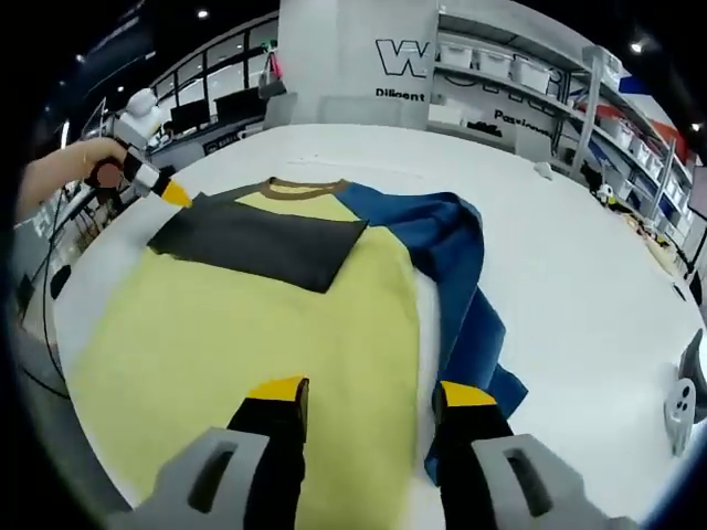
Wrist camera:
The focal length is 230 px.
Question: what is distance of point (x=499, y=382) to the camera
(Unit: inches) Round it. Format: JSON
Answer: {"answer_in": 5}

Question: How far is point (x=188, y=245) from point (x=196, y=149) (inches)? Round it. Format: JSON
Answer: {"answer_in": 83}

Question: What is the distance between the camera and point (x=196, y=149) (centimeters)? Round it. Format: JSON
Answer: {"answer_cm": 144}

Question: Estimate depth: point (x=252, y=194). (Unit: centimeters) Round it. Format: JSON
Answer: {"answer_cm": 30}

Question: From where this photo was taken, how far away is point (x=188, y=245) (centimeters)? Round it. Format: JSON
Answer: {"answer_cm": 22}

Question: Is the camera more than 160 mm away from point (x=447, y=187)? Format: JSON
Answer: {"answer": true}

